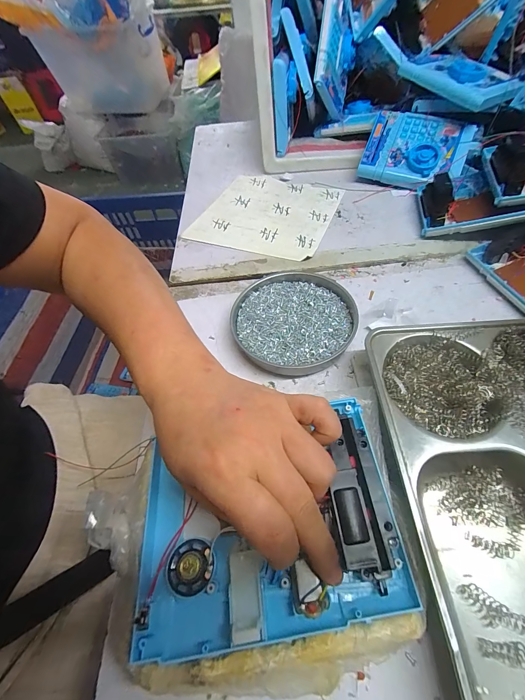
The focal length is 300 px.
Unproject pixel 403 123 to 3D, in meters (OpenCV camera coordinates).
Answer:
(0.247, -0.397, 0.488)

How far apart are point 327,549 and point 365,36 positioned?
2.491 ft

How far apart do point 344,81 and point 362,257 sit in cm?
40.6

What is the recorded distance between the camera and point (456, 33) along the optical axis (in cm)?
46.8

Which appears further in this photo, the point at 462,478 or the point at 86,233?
the point at 86,233

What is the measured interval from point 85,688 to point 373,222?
0.576m

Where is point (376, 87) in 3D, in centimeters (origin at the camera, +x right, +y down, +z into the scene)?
(23.9, -54.7, 58.3)

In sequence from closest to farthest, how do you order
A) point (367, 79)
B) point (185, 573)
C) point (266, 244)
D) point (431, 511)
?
point (185, 573)
point (431, 511)
point (266, 244)
point (367, 79)

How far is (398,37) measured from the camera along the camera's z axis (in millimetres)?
496

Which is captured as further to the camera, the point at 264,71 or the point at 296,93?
the point at 296,93

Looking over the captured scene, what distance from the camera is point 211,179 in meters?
0.575

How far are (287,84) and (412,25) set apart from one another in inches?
10.67

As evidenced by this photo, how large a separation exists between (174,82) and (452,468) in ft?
9.365

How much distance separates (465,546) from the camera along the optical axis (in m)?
0.211

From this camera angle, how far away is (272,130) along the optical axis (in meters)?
0.509

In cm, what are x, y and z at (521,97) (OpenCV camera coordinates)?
(42.8, -41.6, 44.6)

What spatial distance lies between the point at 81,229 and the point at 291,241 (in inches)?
10.40

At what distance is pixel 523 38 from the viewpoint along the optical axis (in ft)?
1.518

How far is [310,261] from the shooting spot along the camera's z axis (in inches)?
15.79

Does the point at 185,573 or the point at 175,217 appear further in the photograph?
the point at 175,217

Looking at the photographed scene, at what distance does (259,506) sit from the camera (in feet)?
0.488

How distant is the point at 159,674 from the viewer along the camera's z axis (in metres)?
0.173

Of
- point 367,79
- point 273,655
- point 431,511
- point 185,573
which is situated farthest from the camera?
point 367,79
